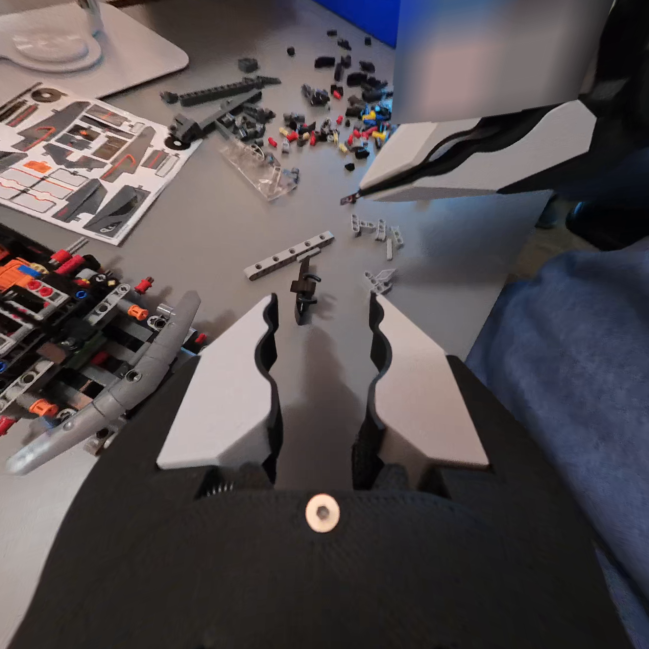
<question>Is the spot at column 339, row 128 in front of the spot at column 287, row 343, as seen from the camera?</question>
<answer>No</answer>
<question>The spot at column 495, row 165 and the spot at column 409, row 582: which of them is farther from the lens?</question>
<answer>The spot at column 495, row 165</answer>
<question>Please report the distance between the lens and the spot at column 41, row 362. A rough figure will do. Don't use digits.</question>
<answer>Six inches</answer>
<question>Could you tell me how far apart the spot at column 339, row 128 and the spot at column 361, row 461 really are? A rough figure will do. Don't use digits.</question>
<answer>Fourteen inches</answer>
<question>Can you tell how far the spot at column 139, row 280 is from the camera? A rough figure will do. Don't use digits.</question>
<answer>Eight inches</answer>
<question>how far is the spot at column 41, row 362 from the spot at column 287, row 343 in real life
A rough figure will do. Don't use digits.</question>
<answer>Five inches</answer>
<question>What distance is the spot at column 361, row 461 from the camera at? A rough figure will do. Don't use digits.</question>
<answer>Seven inches</answer>
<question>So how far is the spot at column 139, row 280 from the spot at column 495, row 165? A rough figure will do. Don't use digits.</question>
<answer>Nine inches</answer>
